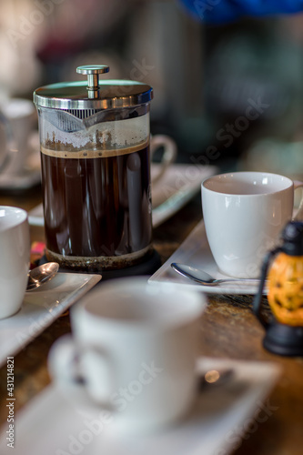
Question: 50 mm of clearance, enough for the french press coffee maker? True or false?
Answer: false

Question: Between the two, the french press coffee maker and the black plastic base seen at (123, 272), which is the larger?
Answer: french press coffee maker

Question: how big is the chrome lid of french press lengthwise
Give it in millimeters.
Answer: 101

Question: What gripper opening do I need for the white mug in foreground seen at (133, 352) in millimeters?
Answer: 90

